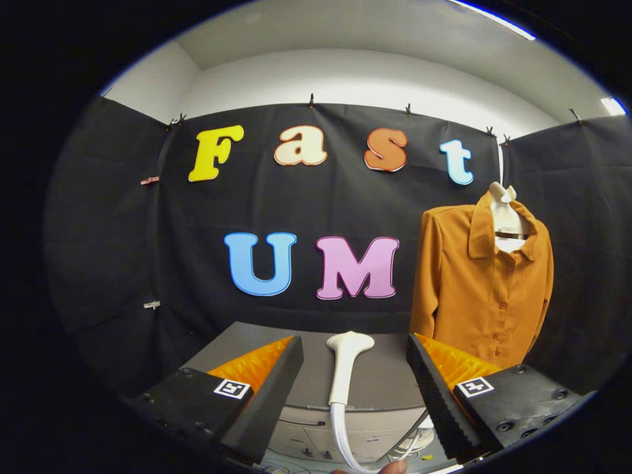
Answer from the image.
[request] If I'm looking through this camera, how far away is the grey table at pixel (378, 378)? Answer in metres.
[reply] 0.340 metres
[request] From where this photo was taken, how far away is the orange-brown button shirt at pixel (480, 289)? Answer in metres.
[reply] 0.340 metres
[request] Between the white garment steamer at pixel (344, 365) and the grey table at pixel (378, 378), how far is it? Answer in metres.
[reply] 0.082 metres
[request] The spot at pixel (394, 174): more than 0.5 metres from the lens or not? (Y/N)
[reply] Y
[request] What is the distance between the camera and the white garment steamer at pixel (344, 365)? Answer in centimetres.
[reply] 36.2 centimetres
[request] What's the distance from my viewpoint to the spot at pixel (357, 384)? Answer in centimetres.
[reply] 32.8 centimetres
